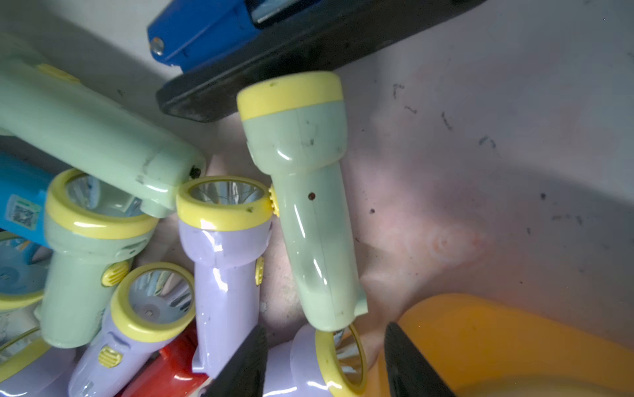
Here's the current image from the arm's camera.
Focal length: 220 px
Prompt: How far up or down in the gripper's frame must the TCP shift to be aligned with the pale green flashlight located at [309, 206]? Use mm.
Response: Up by 43 mm

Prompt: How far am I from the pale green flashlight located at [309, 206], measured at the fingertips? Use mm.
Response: Around 50 mm

